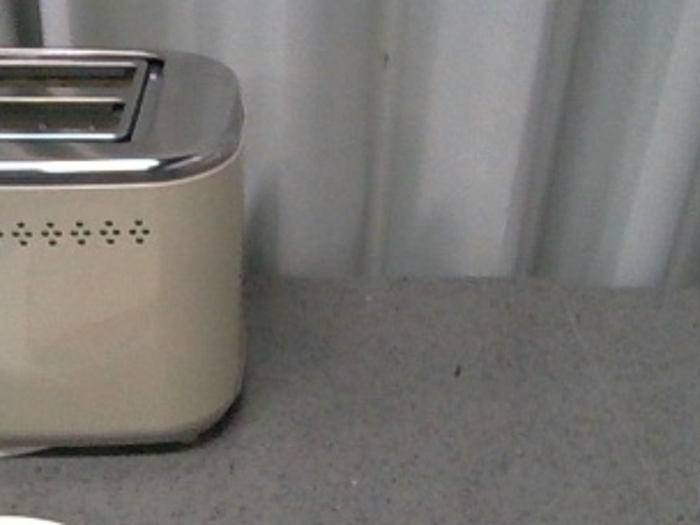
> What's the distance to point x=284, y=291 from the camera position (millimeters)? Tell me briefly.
Point x=284, y=291 has a depth from the camera of 650 millimeters.
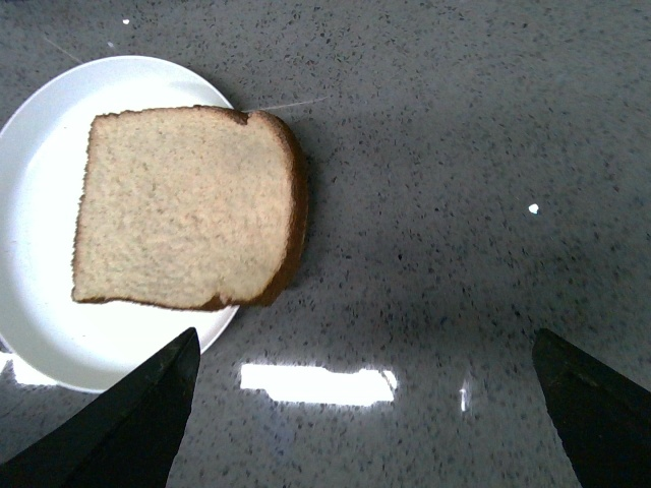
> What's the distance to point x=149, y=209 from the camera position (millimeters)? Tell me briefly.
Point x=149, y=209 has a depth from the camera of 210 millimeters.
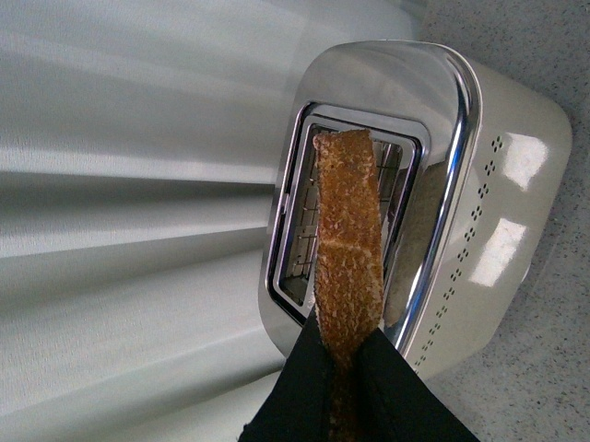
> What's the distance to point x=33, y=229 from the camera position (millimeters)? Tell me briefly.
Point x=33, y=229 has a depth from the camera of 272 millimeters.
